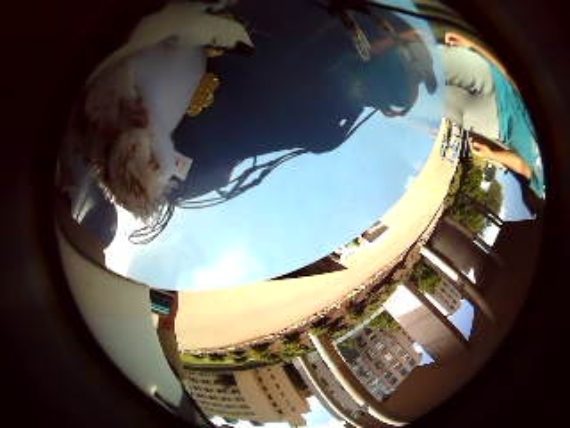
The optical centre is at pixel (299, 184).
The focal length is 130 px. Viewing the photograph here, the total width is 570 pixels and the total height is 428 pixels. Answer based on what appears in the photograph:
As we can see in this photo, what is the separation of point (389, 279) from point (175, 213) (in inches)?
281.78

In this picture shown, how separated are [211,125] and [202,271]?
152mm

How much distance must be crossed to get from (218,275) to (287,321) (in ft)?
12.315

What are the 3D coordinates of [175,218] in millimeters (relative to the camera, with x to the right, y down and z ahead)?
(-104, 17, 88)

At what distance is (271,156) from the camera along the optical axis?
0.103 meters

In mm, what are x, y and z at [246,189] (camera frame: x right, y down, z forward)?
(-42, -7, 107)

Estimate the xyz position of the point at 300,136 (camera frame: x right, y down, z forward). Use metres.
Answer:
(0.002, -0.051, 0.105)

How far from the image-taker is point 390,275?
15.428 ft

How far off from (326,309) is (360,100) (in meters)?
5.033

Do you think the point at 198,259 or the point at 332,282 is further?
the point at 332,282

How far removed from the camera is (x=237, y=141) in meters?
0.087

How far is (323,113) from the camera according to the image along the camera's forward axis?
0.338 feet

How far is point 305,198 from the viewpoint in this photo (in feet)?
0.448

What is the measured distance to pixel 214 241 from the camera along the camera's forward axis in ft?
0.375

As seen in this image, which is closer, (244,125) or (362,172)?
(244,125)

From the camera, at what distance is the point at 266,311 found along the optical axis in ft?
6.049

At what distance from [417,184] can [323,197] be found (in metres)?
3.179

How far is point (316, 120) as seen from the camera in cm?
10.3

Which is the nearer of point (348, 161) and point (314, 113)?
point (314, 113)

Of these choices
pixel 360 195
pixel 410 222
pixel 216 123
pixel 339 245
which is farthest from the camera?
pixel 410 222

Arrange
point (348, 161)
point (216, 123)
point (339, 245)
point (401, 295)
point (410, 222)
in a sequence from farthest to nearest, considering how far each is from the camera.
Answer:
point (401, 295)
point (410, 222)
point (339, 245)
point (348, 161)
point (216, 123)

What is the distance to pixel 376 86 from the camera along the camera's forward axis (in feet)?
0.353

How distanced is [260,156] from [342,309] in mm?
5908
